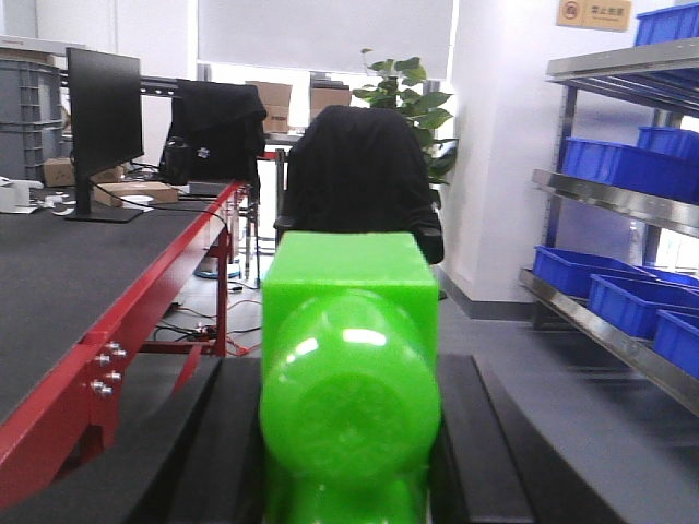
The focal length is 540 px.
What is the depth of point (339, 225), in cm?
217.3
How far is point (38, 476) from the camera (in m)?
0.605
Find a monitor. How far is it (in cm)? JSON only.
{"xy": [103, 81], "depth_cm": 146.9}
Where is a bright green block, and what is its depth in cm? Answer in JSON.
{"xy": [351, 404], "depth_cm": 8.2}
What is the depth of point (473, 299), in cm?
304.2
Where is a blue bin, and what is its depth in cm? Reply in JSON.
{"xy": [627, 302], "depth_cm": 213.0}
